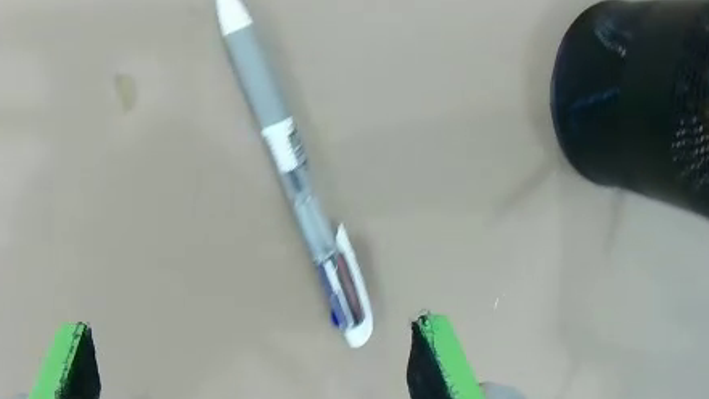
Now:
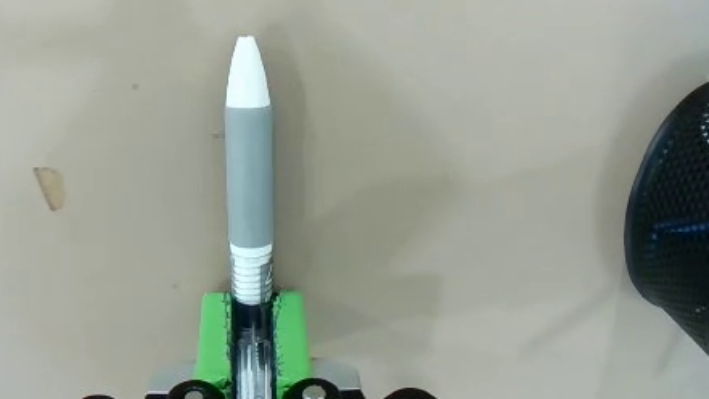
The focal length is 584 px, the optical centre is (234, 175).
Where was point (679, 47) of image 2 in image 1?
out of view
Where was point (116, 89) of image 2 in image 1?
[179, 14]
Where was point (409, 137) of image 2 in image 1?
[382, 44]
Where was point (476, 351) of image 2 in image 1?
[453, 216]
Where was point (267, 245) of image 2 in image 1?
[289, 117]
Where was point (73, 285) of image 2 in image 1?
[138, 172]
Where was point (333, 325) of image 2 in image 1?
[342, 194]
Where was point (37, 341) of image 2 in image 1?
[104, 229]
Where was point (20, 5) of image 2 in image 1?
out of view
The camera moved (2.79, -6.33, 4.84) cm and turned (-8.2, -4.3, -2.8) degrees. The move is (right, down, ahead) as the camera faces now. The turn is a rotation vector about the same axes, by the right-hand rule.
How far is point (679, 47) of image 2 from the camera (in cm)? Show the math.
Match in image 1: out of view, so can't triangulate
Depth ~ 13.0 cm
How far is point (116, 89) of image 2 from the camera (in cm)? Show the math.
Match in image 1: (179, 14)
Lens distortion: small
Corrected for the turn = (179, 14) rotated by (8.2, 4.3, 2.8) degrees = (232, -81)
Shift in y = -81 - 89 = -170 px
Pixels from centre = -81 - 175 = -256 px
Depth = (focal length * move down - pixels from centre * move ahead) / shift = (584 * (-6.33) - (-256) * 4.84) / (-170) = (-3696.72 - (-1239.04)) / (-170) = -2457.68 / (-170) = 14.5 cm
